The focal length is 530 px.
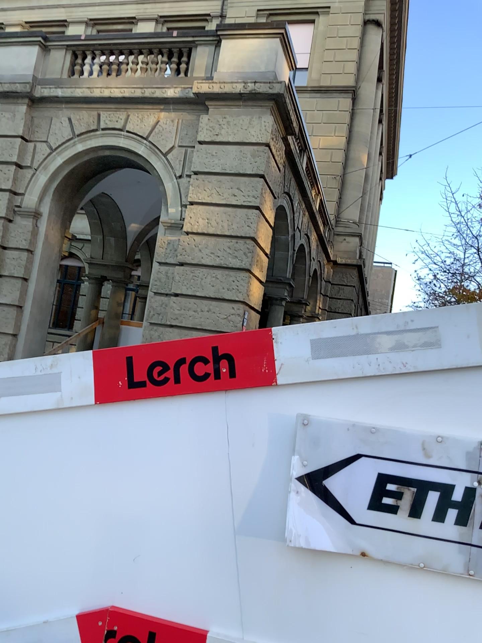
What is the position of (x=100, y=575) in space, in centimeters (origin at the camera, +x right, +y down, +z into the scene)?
(-36, 68, 139)

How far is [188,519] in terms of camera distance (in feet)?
4.45

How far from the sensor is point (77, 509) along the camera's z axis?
1.43m

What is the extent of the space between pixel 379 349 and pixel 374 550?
0.47 meters

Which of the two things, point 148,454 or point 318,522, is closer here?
point 318,522

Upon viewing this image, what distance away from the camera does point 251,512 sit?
1.32m

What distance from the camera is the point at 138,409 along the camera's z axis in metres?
1.43

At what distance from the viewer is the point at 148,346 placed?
1.43 m

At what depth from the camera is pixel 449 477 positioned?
3.92 feet

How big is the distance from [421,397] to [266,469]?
1.37 feet

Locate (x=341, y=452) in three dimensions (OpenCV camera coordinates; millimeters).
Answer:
(238, 323, 1256)

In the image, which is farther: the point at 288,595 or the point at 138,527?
the point at 138,527

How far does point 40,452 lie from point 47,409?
0.12m

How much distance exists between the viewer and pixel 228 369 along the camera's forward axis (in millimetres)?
1369

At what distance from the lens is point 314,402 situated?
52.4 inches

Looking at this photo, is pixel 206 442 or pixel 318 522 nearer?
pixel 318 522

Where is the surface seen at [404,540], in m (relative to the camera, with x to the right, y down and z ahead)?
(0.38, 0.52, 1.23)

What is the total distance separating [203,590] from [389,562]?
0.46 meters

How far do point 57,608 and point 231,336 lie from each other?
0.85 m

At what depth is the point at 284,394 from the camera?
1346 millimetres

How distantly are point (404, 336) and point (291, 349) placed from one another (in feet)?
0.90
